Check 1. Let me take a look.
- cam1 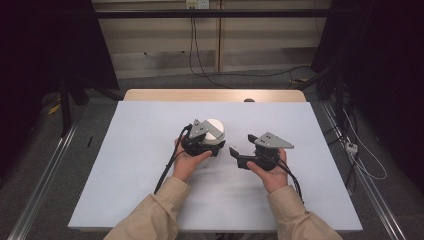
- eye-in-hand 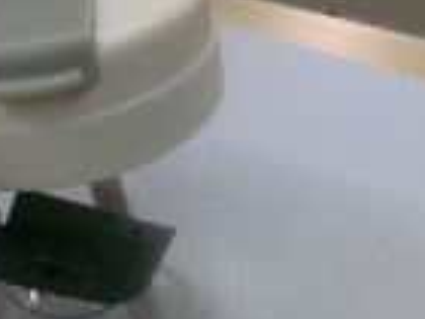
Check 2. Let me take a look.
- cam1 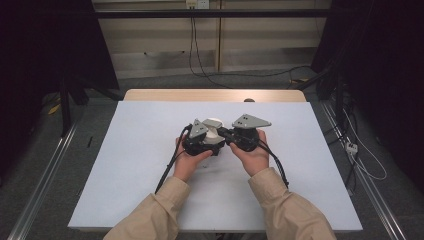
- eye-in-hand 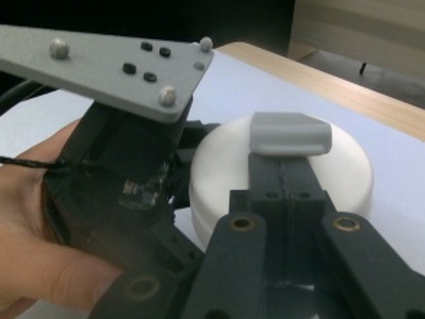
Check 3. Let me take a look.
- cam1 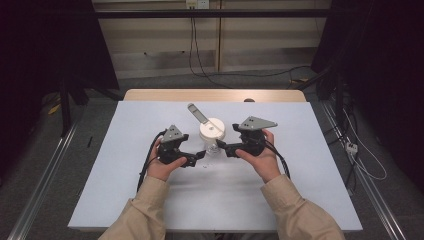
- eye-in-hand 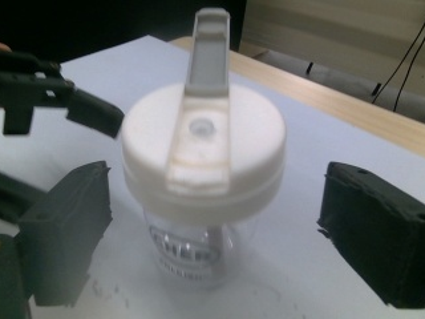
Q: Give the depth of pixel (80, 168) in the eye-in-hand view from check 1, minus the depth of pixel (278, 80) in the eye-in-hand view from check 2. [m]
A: -0.291 m
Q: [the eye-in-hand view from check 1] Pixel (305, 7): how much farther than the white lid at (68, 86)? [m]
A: 1.495 m
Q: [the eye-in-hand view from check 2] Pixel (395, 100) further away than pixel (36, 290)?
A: yep
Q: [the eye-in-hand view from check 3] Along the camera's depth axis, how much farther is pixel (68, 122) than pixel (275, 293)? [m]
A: 0.130 m
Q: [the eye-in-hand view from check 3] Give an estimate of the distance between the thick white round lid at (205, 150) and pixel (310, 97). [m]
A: 0.349 m
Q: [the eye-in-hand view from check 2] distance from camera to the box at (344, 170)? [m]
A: 0.113 m
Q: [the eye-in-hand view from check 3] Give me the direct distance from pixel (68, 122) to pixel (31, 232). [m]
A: 0.300 m
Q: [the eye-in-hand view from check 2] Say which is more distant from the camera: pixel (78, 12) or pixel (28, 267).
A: pixel (78, 12)
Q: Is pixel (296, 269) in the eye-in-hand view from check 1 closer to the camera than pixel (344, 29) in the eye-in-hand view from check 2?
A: yep
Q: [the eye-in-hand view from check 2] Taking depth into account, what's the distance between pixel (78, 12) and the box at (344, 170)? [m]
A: 0.745 m
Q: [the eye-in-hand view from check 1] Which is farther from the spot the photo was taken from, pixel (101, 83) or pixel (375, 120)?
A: pixel (375, 120)
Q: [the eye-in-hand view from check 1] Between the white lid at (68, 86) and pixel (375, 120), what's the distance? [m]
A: 0.234 m
